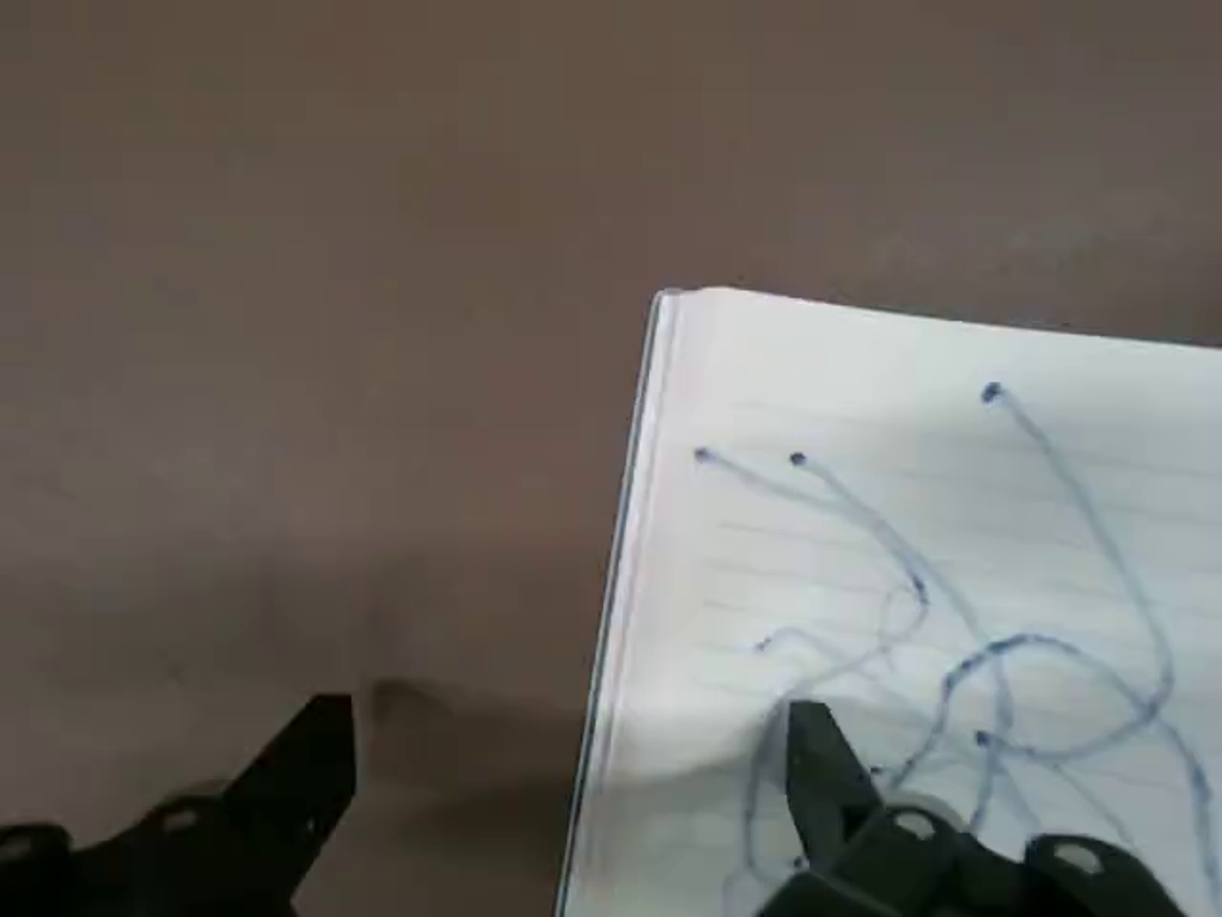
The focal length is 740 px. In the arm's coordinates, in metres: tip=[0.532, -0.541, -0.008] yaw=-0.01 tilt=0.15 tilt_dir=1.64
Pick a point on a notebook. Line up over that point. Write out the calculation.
Notebook: at (944, 530)
Going straight down, the gripper lands at: (575, 709)
Gap right in the picture ≈ 0.073 m
Gap up in the picture ≈ 0.038 m
Picture right, in the arm's axes = (cos(yaw), sin(yaw)) = (cos(-0.01), sin(-0.01)) = (1.000, -0.010)
Picture up, in the arm's axes = (-sin(yaw), cos(yaw)) = (0.010, 1.000)
Move = gap right · picture right + gap up · picture up = 0.073 · (1.000, -0.010) + 0.038 · (0.010, 1.000) = (0.073, 0.037) m
New position = tip + move = (0.532, -0.541) + (0.073, 0.037) = (0.605, -0.504) m
Length of the move = √(0.073² + 0.037²) = 0.082 m
Lined up already (within 0.02 m)? 0.082 ≥ 0.02, so no
